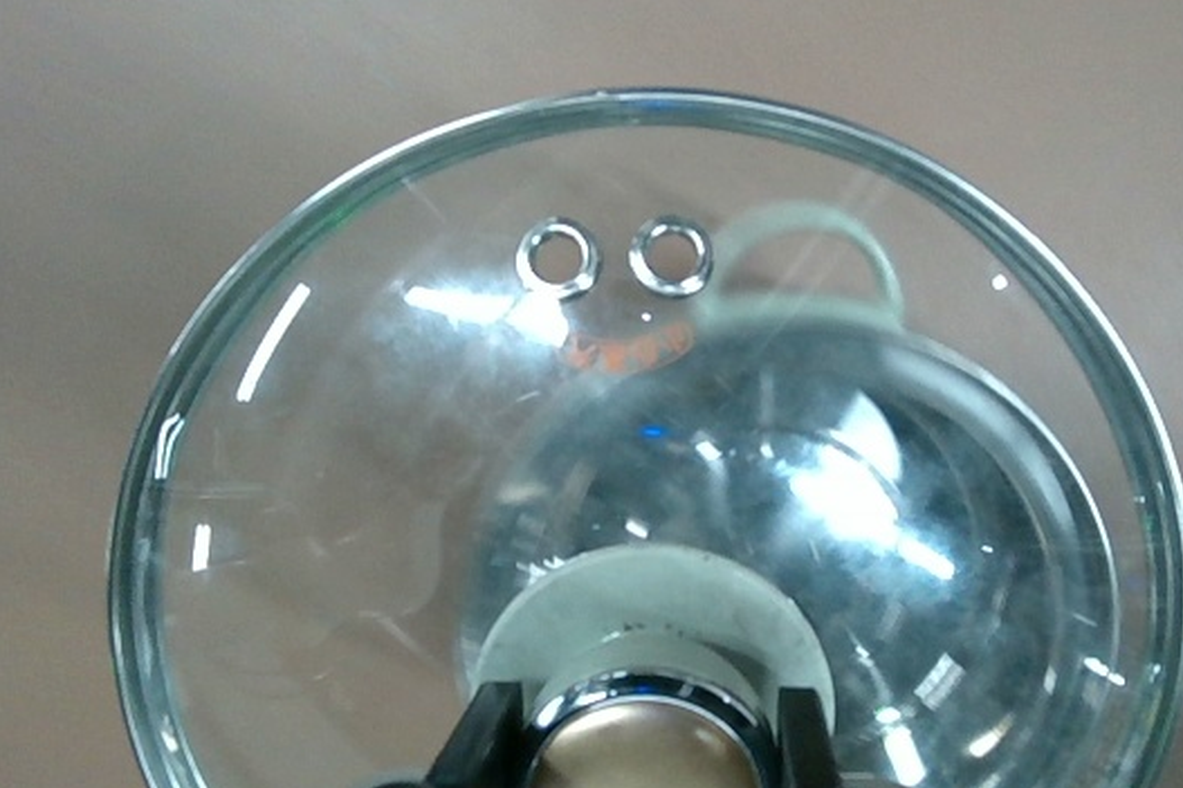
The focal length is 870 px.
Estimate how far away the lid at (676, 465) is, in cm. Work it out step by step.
Physical span ≈ 22.7 cm
Opposite edges: (133, 447), (1176, 482)
Span in pixels = sqrt((1176 - 133)^2 + (482 - 447)^2) = 1044 px
Distance from the camera = focal length * physical span / span in pixels = 870 * 22.7 / 1044 = 18.9 cm
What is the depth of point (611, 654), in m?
0.15
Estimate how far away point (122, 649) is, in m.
0.19
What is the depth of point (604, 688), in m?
0.14
